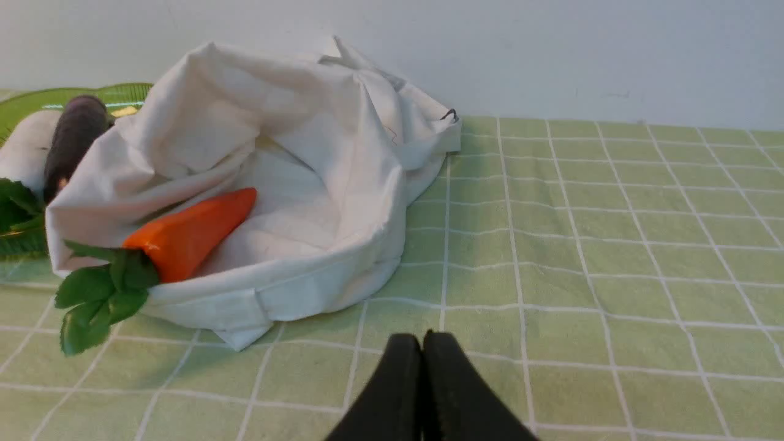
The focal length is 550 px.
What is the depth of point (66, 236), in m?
0.27
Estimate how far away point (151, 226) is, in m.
0.31
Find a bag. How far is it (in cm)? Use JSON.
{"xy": [320, 132], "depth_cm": 39.5}
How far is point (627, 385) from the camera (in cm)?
9.6
